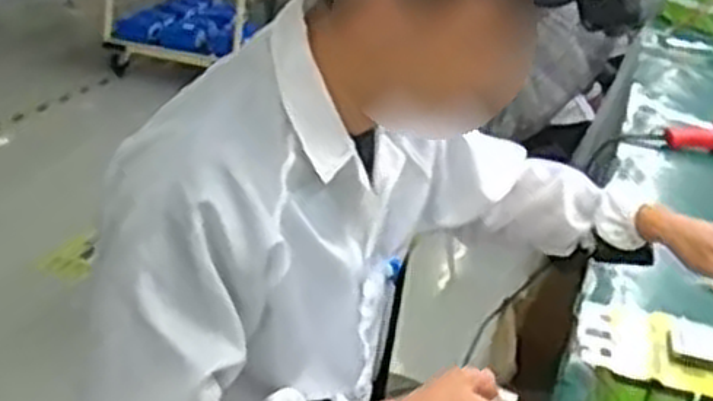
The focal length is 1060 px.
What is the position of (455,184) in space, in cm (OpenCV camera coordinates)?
(11.4, -1.9, 120.6)

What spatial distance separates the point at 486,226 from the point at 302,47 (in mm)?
413

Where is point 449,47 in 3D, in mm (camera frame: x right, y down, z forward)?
(79, -130, 889)

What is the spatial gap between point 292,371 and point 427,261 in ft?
5.179

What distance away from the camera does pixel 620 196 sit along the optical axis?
1173 mm

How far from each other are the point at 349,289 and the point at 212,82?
9.20 inches

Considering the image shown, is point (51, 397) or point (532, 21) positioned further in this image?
point (51, 397)

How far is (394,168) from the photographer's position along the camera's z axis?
1017 millimetres

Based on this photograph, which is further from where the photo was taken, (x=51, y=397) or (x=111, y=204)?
(x=51, y=397)

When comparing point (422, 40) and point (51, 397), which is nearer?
point (422, 40)

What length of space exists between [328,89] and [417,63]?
0.262 ft

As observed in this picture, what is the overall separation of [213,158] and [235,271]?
9.2 cm

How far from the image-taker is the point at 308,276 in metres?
0.938

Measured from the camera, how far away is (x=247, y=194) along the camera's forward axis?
0.849 metres

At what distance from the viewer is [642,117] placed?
6.447 ft

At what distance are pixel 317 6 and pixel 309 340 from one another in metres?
0.298

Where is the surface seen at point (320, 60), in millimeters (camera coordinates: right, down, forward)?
(-31, -119, 895)

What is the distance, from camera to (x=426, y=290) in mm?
2493

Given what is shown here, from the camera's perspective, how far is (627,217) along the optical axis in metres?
1.169

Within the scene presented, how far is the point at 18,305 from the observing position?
2239 millimetres

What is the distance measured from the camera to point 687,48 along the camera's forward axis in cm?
268.6
